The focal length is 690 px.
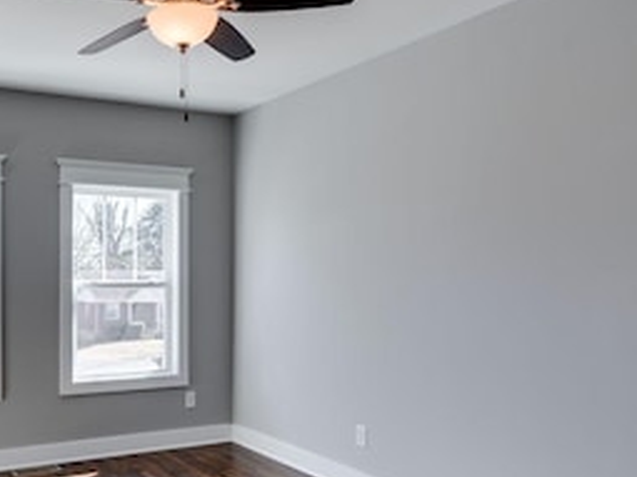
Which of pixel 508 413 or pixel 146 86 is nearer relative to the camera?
pixel 508 413

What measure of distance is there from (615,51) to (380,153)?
1.34 metres

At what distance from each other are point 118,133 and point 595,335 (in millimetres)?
3282

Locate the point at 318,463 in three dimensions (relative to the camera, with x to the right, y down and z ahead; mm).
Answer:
(-21, 1495, 4598)

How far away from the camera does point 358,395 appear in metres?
4.38

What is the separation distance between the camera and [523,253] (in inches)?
141

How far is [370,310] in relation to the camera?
4.33 m

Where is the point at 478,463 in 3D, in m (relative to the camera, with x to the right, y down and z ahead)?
(0.76, 1.15, 3.71)

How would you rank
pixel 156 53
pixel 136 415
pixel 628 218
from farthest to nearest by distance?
pixel 136 415 → pixel 156 53 → pixel 628 218

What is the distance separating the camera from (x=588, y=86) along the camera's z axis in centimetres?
341

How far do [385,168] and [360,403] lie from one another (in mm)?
1418

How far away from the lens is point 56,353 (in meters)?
4.49

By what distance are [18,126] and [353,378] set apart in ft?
9.09

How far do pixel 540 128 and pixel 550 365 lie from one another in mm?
1082

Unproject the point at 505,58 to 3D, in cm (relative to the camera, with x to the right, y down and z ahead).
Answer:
(83, -84, 372)

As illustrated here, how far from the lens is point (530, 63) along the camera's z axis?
3620 millimetres

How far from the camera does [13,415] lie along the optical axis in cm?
427

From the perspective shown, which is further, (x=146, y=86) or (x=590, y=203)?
(x=146, y=86)

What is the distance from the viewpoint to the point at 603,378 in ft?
10.7

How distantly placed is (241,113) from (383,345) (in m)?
2.27

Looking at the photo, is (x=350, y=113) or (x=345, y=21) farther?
(x=350, y=113)

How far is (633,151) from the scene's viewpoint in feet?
10.7

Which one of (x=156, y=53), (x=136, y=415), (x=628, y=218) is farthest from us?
(x=136, y=415)
